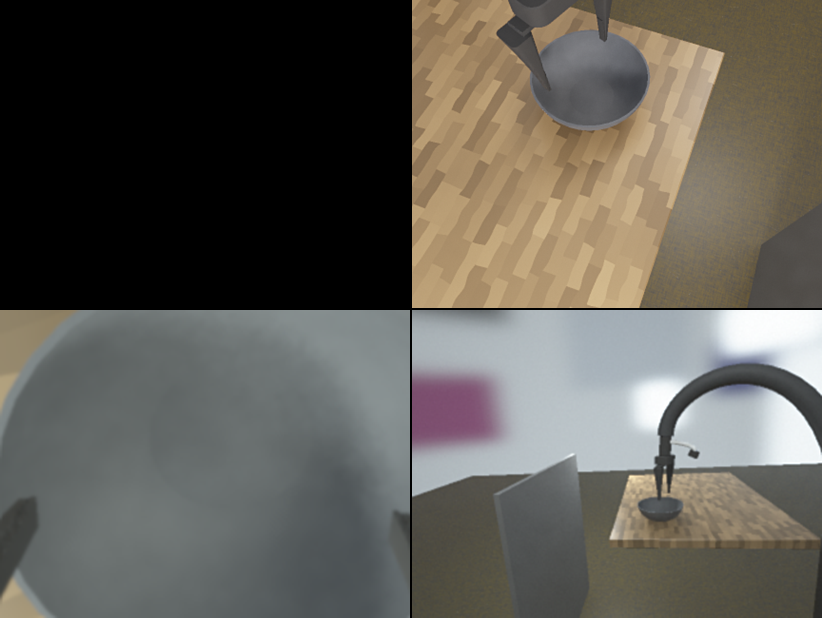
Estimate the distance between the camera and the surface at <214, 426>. Close to 9.6 in.
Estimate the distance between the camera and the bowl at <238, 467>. Close to 10.0 in.
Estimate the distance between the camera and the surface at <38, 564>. Close to 8.8 in.
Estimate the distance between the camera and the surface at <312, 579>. Close to 10.2 in.
